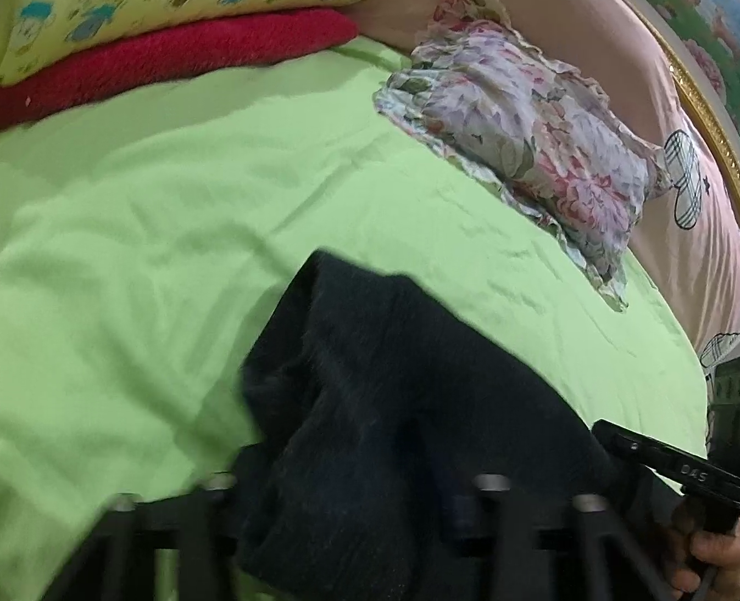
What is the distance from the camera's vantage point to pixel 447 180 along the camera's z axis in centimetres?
32.8

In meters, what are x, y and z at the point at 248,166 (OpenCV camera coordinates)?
(-0.077, -0.088, 0.199)

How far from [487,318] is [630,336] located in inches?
14.36

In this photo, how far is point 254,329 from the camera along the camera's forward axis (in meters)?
0.148

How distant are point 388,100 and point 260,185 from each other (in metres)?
0.262

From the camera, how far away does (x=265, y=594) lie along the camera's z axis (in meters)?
0.089

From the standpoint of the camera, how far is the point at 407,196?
10.63 inches

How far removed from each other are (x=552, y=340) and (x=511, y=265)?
8.0 centimetres

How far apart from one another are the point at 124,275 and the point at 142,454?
0.078 metres

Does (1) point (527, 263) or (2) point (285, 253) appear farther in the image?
(1) point (527, 263)

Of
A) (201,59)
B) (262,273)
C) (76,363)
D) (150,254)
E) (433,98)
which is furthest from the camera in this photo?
(433,98)

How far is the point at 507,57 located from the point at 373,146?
0.277 meters

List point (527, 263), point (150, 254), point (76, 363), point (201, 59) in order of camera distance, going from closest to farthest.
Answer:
point (76, 363) < point (150, 254) < point (201, 59) < point (527, 263)

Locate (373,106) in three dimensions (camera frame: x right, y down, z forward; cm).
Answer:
(0.6, -22.7, 35.2)

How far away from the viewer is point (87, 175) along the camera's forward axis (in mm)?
134

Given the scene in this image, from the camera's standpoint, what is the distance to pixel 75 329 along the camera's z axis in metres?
0.102

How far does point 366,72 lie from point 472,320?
0.368m

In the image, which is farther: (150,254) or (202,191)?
(202,191)

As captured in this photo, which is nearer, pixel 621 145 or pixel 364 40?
pixel 621 145

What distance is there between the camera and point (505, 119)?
35.8cm

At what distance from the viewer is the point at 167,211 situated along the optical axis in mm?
154

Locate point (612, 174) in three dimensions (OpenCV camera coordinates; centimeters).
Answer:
(34.2, -18.7, 36.8)

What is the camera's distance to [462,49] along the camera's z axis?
369 millimetres
